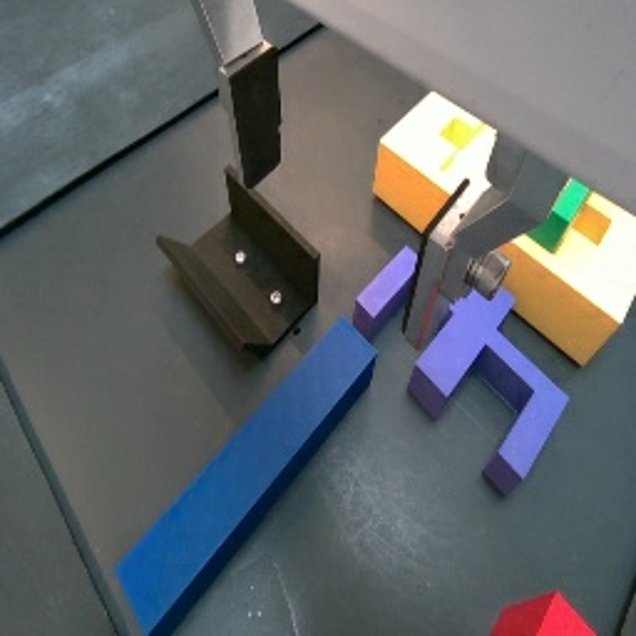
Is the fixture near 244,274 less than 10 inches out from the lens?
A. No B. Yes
A. No
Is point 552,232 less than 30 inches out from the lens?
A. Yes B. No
A. Yes
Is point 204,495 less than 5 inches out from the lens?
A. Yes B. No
B. No
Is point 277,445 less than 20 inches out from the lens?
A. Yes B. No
A. Yes
